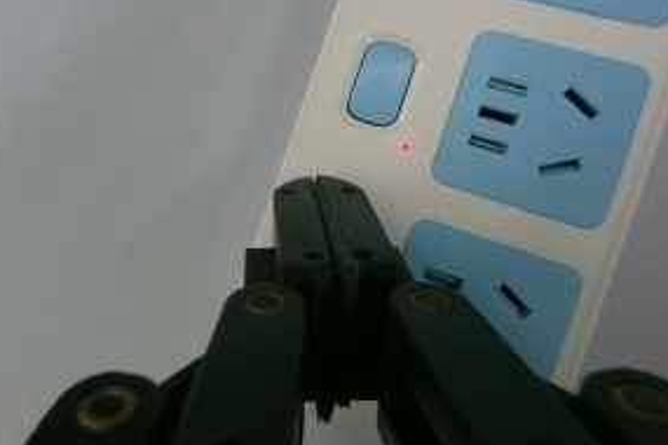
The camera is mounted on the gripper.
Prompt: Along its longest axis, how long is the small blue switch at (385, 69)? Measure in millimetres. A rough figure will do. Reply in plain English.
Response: It's about 18 millimeters long.

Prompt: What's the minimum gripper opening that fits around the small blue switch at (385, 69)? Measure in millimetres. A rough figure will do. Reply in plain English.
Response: Maybe 11 millimeters.

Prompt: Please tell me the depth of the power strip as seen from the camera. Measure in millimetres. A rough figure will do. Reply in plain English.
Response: I'd estimate 108 millimeters.

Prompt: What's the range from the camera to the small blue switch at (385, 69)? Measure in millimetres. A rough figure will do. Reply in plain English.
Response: I'd estimate 112 millimeters.

